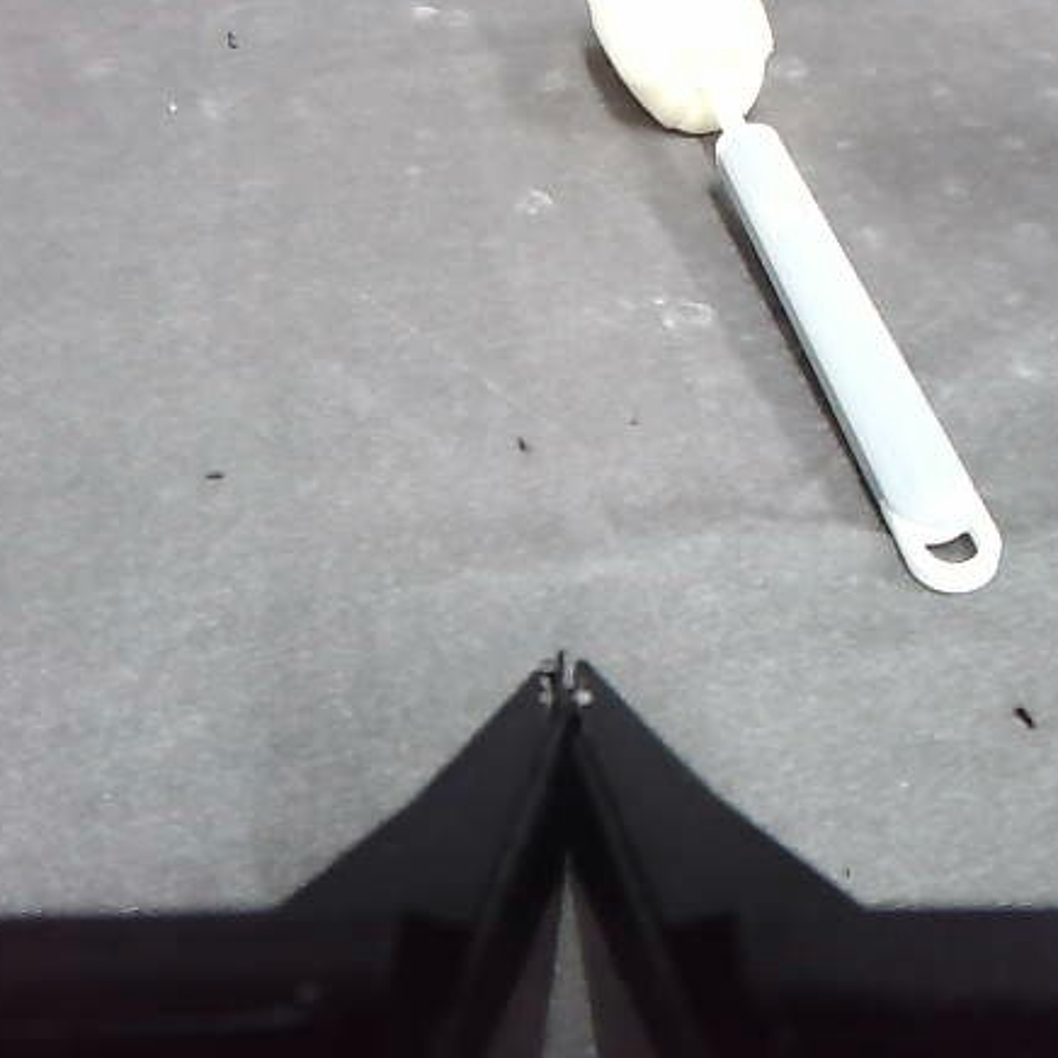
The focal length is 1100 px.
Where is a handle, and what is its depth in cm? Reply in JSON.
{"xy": [930, 505], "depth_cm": 23.6}
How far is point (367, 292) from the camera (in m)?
0.31
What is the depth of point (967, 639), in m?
0.22
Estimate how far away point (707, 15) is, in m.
0.35
